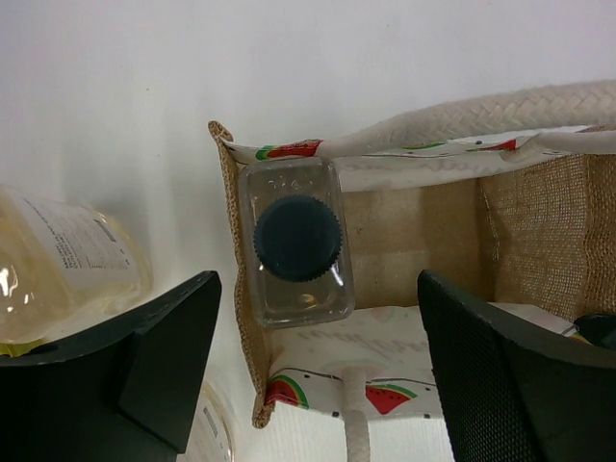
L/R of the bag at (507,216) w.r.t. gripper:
right
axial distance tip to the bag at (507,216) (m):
0.116
